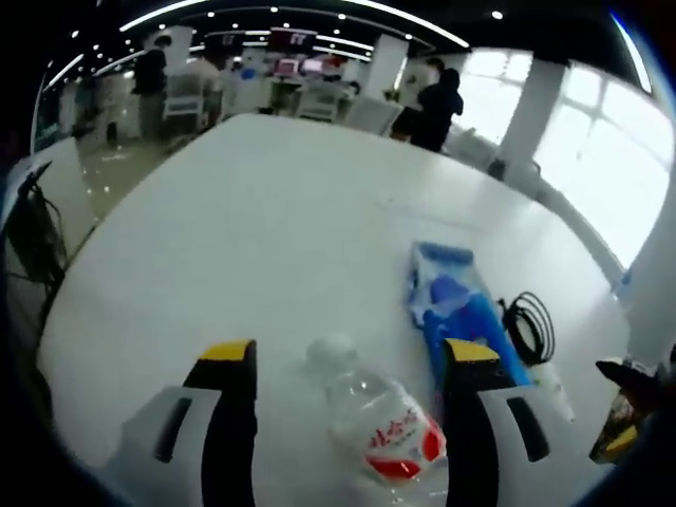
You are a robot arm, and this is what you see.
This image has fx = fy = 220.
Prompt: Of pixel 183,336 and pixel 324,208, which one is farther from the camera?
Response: When pixel 324,208 and pixel 183,336 are compared by camera distance, the farther is pixel 324,208.

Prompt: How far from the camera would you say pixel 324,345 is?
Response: The distance between the lens and pixel 324,345 is 17.1 centimeters.

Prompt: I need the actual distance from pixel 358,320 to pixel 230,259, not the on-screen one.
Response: Measured in 3D, the distance from pixel 358,320 to pixel 230,259 is 14.4 centimeters.

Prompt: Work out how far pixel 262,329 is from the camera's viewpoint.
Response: Along the camera's viewing axis, pixel 262,329 is 16.9 centimeters out.

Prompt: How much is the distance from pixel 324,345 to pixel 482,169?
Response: The direct distance between pixel 324,345 and pixel 482,169 works out to 271.3 centimeters.

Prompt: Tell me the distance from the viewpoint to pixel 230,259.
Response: From the lens, pixel 230,259 is about 21.2 centimeters away.

